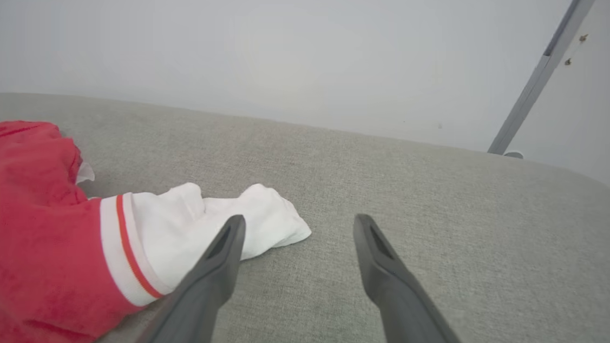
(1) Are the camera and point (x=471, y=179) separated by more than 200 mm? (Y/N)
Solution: Y
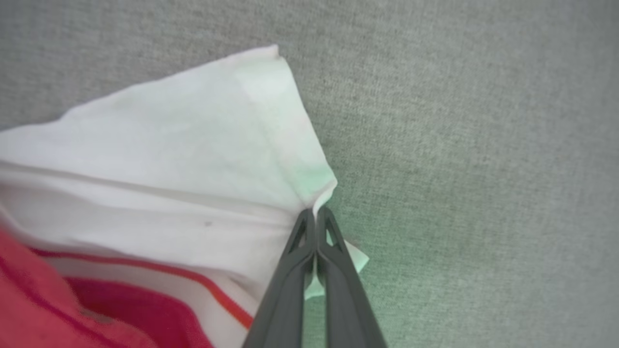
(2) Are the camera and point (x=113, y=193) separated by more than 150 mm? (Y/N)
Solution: N
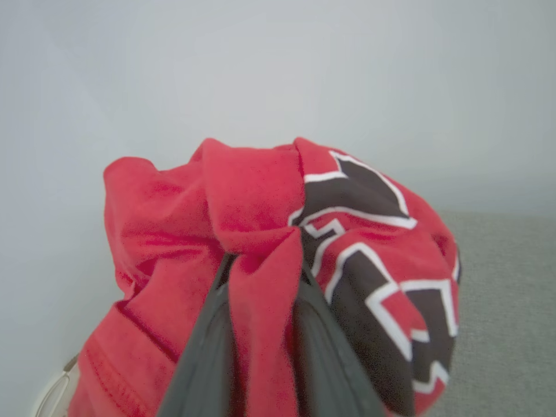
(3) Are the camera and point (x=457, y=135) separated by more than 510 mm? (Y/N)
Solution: N
